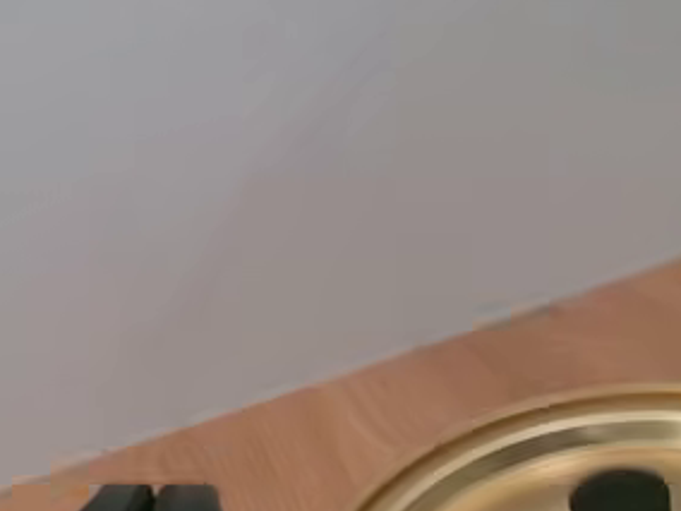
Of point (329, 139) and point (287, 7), point (329, 139) is lower.
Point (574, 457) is 7 cm above the table.
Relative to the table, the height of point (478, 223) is 6 cm.
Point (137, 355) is 5 cm above the table.
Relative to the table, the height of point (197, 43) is 19 cm.
